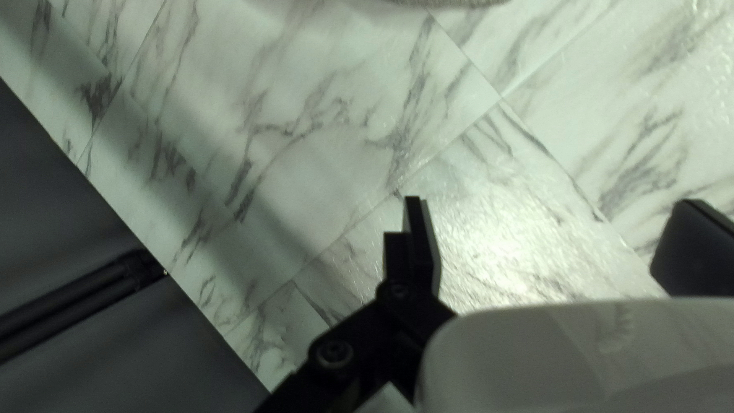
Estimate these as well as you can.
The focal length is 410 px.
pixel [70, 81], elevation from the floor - 0.0 cm
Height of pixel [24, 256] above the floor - 10.3 cm
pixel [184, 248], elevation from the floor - 0.0 cm
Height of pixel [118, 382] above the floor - 11.7 cm
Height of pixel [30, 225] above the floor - 7.3 cm
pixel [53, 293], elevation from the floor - 11.1 cm
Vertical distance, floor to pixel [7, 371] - 18.4 cm
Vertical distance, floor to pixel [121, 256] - 1.9 cm
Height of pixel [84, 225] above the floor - 2.4 cm
